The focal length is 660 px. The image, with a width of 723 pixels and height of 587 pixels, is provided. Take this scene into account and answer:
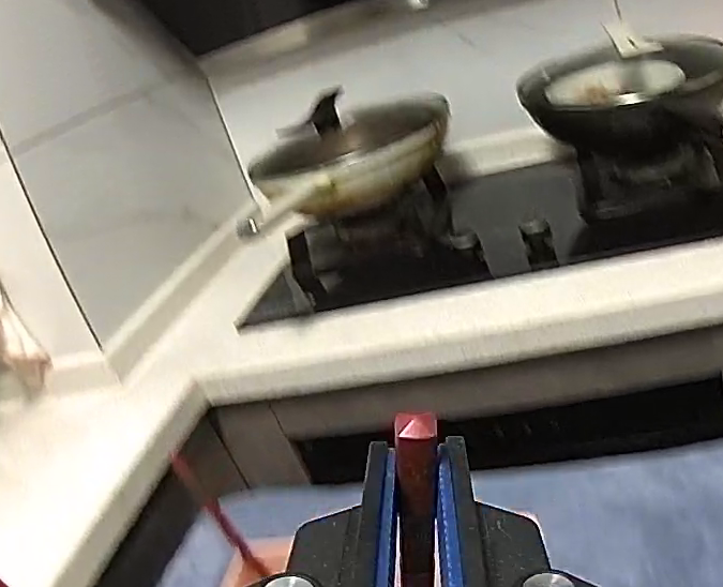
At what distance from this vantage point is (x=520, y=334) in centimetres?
69.9

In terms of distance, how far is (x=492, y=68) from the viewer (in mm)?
1129

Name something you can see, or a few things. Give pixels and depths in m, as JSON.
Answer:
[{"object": "darker red chopstick", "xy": [417, 454], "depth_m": 0.110}]

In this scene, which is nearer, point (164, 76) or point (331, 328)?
point (331, 328)

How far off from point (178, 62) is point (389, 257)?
589mm

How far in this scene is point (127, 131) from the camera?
1.01m

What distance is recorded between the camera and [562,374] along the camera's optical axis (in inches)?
28.39

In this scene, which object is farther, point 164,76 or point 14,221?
point 164,76

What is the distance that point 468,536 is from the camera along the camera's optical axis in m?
0.09

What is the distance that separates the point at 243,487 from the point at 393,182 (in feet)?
1.57

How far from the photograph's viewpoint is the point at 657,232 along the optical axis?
0.76m

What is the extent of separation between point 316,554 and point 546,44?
115.2 centimetres

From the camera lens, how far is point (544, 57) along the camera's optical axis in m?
1.10

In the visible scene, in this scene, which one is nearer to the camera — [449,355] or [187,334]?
[449,355]

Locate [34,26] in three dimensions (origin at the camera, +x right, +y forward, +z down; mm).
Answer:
(-479, 823, -383)

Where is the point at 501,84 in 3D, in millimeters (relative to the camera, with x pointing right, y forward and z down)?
(249, 1140, -379)

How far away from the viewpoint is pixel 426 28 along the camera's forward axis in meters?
1.12

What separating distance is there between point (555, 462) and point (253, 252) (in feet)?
2.22
